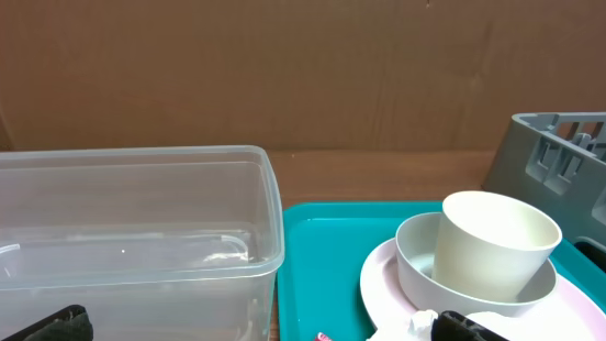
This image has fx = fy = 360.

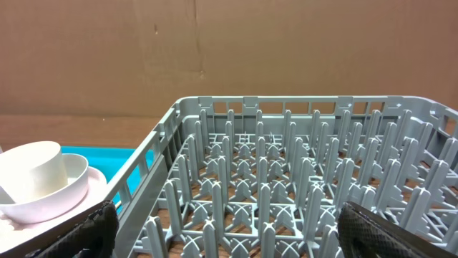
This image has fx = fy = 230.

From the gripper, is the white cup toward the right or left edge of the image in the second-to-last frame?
right

